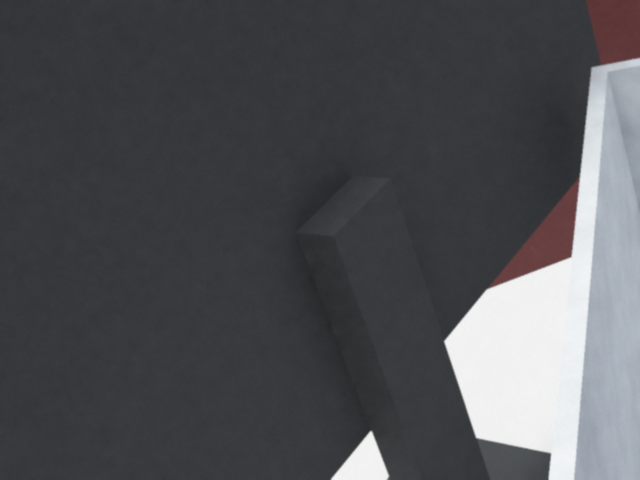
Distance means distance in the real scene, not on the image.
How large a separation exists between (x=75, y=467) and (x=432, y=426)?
242 millimetres

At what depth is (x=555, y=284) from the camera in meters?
1.081

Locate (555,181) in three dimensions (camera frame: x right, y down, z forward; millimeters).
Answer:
(159, -39, 902)

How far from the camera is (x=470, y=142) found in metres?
0.818

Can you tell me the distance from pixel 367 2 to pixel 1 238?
26.9 cm

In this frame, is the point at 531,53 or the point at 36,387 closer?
the point at 36,387

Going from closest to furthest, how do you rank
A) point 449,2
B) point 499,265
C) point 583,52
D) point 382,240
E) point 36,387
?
point 36,387 < point 382,240 < point 449,2 < point 499,265 < point 583,52

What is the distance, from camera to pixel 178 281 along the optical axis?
63.3 centimetres

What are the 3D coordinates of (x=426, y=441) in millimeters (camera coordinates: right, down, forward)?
(60, 114, 759)

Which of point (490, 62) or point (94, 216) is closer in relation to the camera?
point (94, 216)

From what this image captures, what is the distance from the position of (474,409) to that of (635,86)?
26.4 centimetres

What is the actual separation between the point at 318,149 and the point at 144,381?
163mm

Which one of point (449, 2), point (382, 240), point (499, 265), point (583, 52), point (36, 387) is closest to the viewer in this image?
point (36, 387)

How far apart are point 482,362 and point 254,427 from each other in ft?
1.230

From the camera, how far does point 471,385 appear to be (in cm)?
100.4

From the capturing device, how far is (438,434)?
76.8 centimetres

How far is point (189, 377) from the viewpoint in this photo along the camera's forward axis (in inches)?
25.36

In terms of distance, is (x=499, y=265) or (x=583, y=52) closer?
(x=499, y=265)

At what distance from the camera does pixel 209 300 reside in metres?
0.651

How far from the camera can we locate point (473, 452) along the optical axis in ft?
2.621

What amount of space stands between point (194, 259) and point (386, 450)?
19.2cm

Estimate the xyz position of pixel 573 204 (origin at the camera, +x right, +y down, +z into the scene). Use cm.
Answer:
(54.7, -7.7, 289.2)

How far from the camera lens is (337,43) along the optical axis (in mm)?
711
